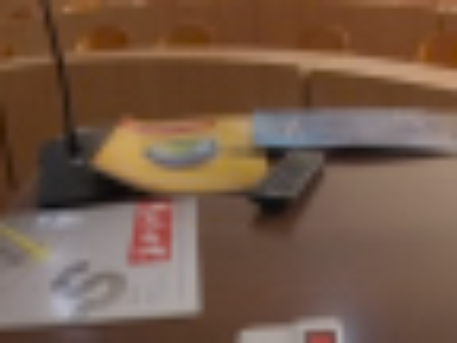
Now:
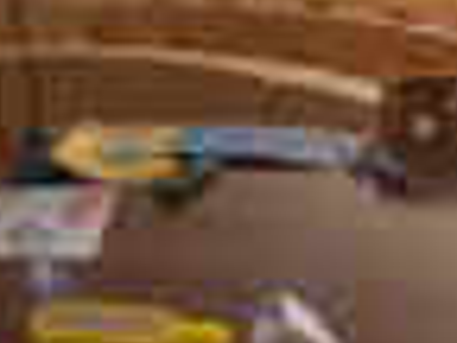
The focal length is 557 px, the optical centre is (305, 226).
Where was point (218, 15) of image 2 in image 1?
[229, 9]
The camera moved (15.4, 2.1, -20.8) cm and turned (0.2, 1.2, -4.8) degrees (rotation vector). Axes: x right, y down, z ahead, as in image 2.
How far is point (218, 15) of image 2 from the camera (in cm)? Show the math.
Same point in image 1: (229, 9)
Lens distortion: too large to triangulate
Depth ≈ 344.2 cm
